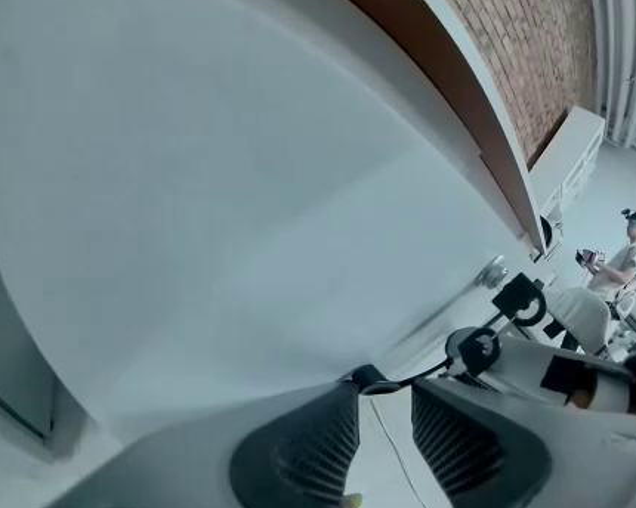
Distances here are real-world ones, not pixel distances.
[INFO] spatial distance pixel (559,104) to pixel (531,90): 52 centimetres.
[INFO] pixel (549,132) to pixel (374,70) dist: 198 centimetres.
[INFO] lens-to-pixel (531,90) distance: 72 centimetres.
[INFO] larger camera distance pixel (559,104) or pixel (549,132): Pixel (549,132).
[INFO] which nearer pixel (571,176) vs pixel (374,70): Pixel (374,70).
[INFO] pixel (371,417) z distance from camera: 59 centimetres.
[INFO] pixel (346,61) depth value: 13 centimetres.
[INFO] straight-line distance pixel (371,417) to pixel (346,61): 80 centimetres.
